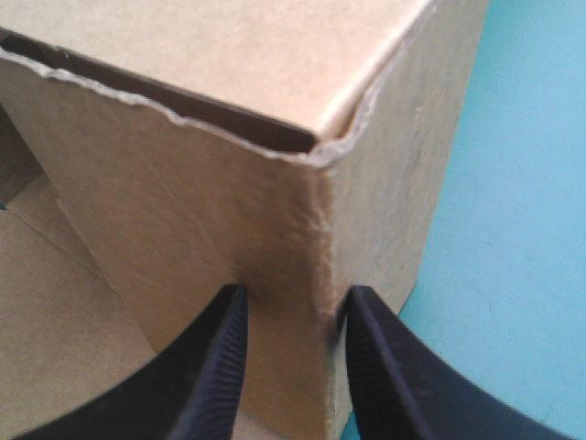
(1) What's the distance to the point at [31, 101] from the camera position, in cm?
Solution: Estimated at 11.6 centimetres.
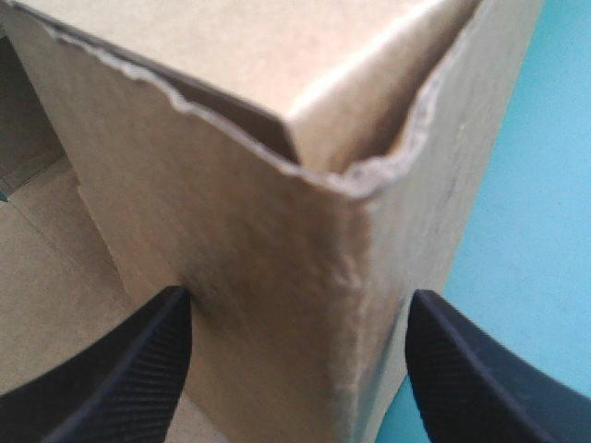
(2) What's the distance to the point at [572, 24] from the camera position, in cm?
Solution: Estimated at 31.9 centimetres.
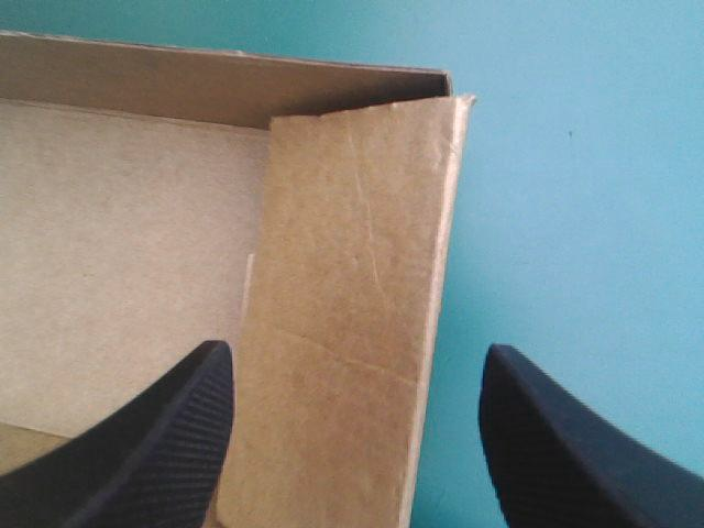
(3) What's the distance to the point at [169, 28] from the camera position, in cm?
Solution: Estimated at 30.1 centimetres.
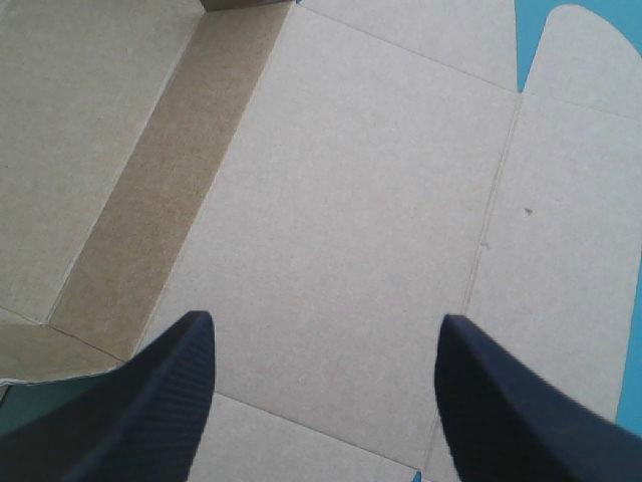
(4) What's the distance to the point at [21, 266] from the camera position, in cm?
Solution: Estimated at 34.5 centimetres.
